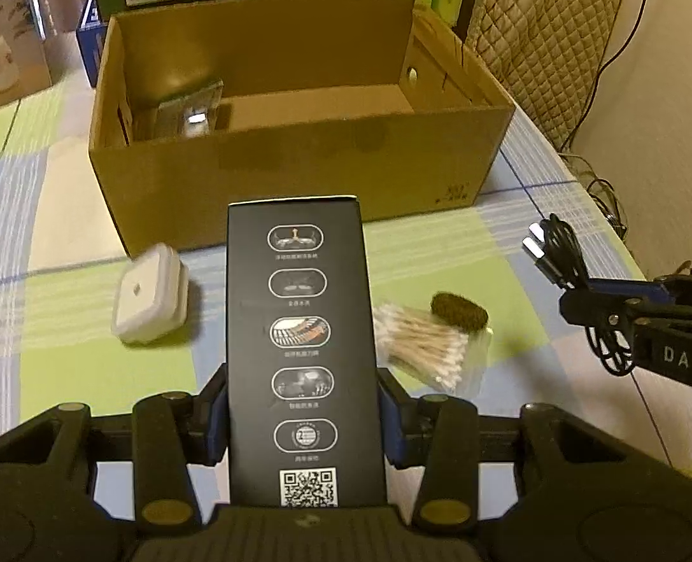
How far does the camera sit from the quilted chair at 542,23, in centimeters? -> 76.6 centimeters
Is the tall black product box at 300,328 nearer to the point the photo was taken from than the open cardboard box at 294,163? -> Yes
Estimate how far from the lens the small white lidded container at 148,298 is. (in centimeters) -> 31.2 centimeters
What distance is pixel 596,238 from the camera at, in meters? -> 0.468 meters
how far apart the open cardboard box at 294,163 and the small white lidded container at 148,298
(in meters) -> 0.144 meters
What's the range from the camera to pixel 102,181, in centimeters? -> 29.7 centimeters
